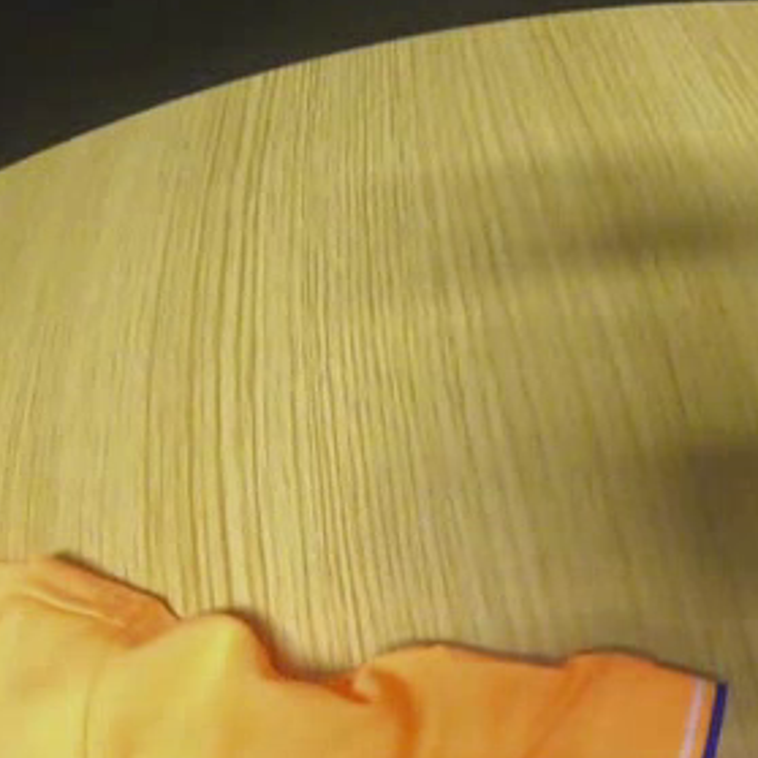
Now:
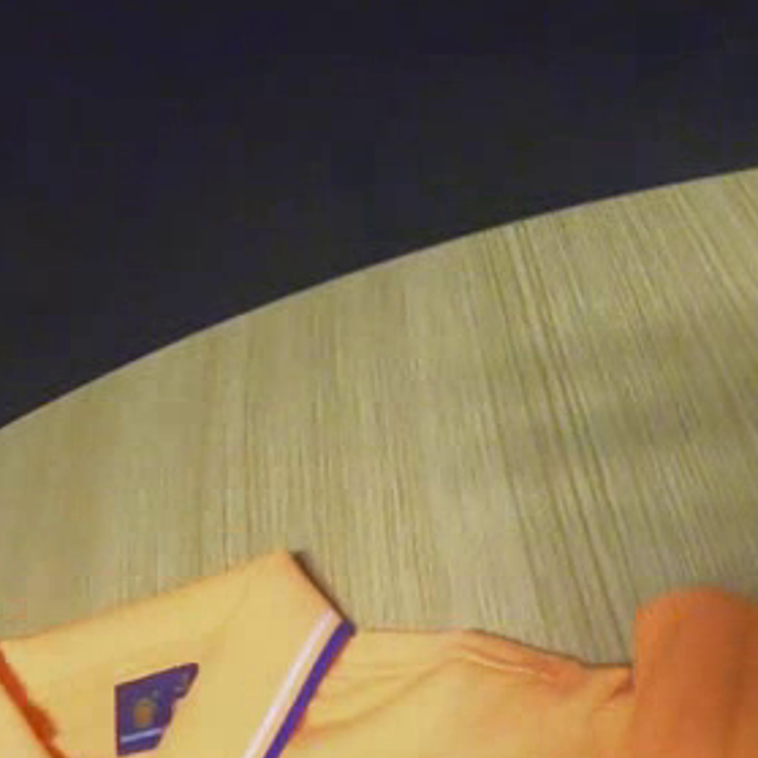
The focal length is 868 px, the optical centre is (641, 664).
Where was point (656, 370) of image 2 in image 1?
[357, 231]
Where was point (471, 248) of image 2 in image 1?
[211, 99]
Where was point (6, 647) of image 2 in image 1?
out of view
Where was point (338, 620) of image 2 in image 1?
out of view
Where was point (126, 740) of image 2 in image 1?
out of view
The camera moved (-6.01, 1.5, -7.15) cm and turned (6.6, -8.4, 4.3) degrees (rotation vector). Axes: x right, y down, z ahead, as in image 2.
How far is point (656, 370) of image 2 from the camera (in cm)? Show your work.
In image 1: (357, 231)
Lens distortion: too large to triangulate
Estimated depth: about 29.4 cm
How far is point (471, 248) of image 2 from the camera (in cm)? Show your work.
In image 1: (211, 99)
Lens distortion: too large to triangulate
Estimated depth: about 33.5 cm
